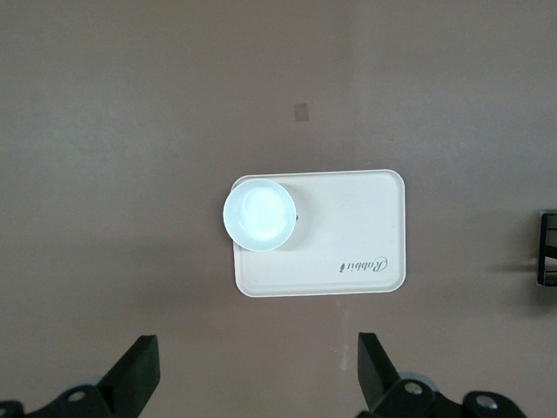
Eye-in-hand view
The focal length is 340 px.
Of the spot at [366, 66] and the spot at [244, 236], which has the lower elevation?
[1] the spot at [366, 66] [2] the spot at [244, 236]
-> [1] the spot at [366, 66]
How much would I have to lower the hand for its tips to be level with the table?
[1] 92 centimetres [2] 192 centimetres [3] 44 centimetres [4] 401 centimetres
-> [3] 44 centimetres
